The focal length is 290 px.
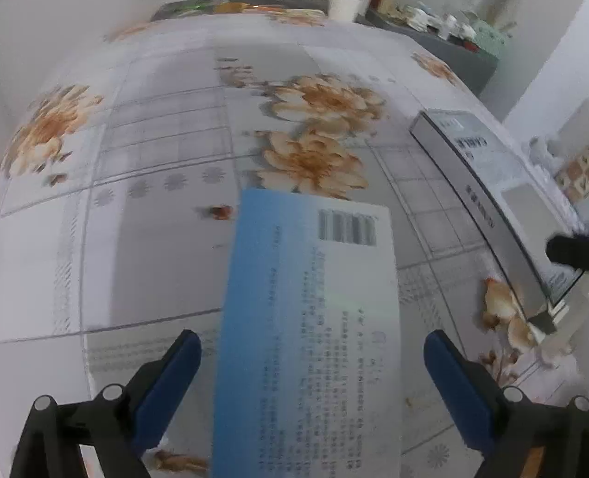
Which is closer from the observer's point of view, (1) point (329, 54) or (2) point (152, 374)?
(2) point (152, 374)

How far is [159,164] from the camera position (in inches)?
6.52

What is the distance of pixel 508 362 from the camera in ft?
0.427

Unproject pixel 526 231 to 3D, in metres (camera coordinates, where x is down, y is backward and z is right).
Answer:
(-0.009, -0.156, 0.167)

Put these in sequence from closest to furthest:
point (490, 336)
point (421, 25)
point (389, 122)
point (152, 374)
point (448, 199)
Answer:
point (152, 374) → point (490, 336) → point (448, 199) → point (389, 122) → point (421, 25)

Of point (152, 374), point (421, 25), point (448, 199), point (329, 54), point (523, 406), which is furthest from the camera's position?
point (421, 25)

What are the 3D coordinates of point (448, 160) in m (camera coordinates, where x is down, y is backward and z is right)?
(-0.063, -0.194, 0.119)

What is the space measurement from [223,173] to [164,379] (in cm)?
12.5

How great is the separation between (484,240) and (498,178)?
0.180 ft

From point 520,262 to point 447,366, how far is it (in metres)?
0.130

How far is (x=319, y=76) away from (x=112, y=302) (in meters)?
0.257

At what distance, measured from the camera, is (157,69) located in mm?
231

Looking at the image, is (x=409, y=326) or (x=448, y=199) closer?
(x=409, y=326)

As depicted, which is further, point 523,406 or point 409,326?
point 409,326

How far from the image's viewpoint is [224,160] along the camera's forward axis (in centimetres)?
17.3

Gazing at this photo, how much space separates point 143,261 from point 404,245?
0.146m

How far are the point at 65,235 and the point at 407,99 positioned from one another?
31.3 centimetres

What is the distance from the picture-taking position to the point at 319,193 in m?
0.171

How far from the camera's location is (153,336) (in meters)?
0.116

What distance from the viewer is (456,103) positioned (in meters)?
0.271

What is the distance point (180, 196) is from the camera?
0.510 feet

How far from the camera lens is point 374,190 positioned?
179 millimetres

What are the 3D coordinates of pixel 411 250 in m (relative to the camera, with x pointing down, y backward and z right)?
(0.006, -0.160, 0.070)
